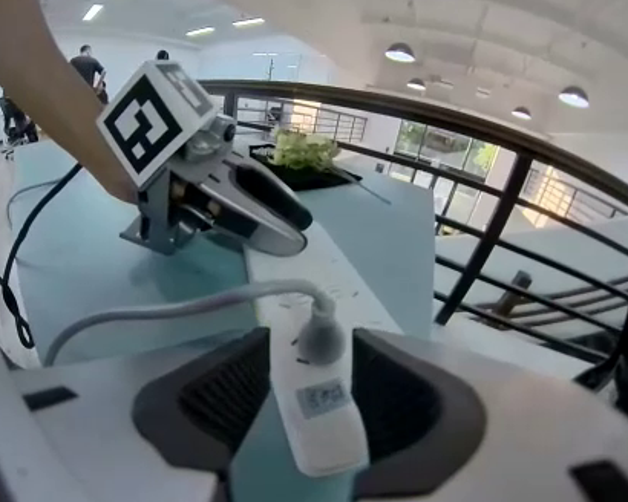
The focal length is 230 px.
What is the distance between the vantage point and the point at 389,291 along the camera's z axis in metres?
0.24

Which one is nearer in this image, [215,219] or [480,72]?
[215,219]

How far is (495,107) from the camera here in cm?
426.2

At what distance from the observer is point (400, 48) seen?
107.07 inches

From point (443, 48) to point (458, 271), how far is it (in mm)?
5896

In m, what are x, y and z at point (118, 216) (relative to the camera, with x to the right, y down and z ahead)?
(-0.257, -0.036, 0.249)

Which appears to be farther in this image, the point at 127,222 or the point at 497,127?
the point at 497,127

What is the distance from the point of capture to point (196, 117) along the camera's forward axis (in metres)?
0.14

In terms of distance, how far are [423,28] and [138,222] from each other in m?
6.11

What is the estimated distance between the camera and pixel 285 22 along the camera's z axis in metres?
2.84

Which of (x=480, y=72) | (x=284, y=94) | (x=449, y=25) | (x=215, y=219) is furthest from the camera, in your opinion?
(x=480, y=72)

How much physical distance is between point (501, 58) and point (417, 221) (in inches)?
250.71

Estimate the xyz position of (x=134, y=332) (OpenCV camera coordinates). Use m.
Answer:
(-0.130, 0.064, 0.144)

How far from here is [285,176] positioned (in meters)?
0.45

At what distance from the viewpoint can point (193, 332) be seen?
0.16m

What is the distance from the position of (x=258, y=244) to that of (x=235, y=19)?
684.0 cm

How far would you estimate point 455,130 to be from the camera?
68.8 cm
